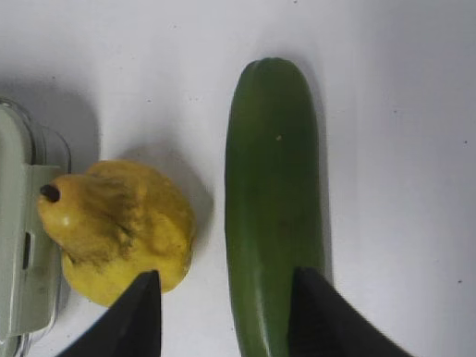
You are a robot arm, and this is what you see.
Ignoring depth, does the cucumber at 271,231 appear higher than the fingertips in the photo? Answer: Yes.
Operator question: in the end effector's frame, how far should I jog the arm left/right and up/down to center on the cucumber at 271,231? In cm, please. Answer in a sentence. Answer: It's 2.2 centimetres right and 2.0 centimetres down in the gripper's frame.
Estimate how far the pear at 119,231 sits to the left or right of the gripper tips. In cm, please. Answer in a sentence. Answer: Seen from the wrist camera, the pear at 119,231 is offset from the fingertips by 4.4 centimetres left.
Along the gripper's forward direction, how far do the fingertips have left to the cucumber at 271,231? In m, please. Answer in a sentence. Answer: In the pointing direction, the distance still to close between the jaws and the cucumber at 271,231 is 0.078 metres.
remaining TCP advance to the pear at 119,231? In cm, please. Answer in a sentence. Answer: The remaining forward travel before the fingers are even with the pear at 119,231 is 7.7 centimetres.
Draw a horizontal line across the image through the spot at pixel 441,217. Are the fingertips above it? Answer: No.
